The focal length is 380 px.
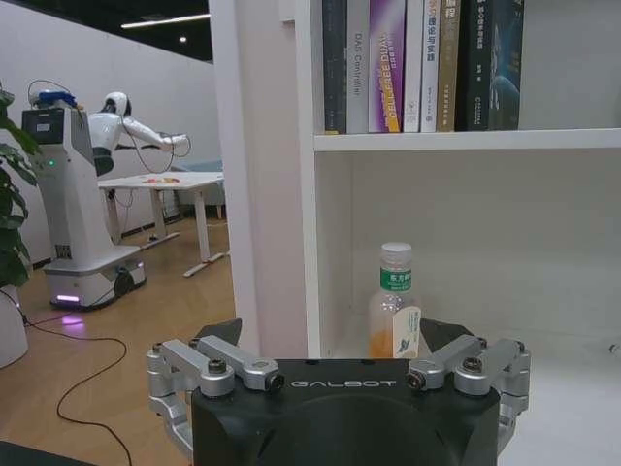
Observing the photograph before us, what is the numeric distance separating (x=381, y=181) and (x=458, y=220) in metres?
0.139

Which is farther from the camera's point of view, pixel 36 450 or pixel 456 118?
pixel 36 450

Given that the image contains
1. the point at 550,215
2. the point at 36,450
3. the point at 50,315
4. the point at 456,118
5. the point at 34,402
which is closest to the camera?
the point at 456,118

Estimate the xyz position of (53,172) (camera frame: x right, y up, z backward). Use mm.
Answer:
(-1473, 373, -2158)

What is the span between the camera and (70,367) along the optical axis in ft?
5.787

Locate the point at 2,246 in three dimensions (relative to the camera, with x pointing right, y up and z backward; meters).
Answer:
(-1.369, -0.037, -1.672)

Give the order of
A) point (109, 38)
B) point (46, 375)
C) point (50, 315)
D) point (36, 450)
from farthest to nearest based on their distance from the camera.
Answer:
point (109, 38)
point (50, 315)
point (46, 375)
point (36, 450)

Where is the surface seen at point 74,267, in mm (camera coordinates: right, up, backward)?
(-1430, -178, -2277)

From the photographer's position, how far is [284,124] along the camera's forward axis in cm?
65.8

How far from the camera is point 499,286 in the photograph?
623 millimetres

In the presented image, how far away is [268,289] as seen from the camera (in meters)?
0.755

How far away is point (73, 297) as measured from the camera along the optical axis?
231.0 centimetres

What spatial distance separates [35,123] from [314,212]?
2.359 metres

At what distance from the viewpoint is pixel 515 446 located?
15.45 inches

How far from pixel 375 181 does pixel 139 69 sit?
4.135 metres

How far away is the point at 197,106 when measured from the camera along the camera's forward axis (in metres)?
4.818

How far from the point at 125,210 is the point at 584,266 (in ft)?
13.562

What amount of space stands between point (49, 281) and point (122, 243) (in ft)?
4.812

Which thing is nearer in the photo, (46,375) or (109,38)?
(46,375)

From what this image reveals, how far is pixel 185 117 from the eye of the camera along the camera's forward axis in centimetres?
460.2

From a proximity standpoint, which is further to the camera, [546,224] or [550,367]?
[546,224]

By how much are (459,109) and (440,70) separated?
0.050m

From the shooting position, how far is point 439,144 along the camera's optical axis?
1.267 feet
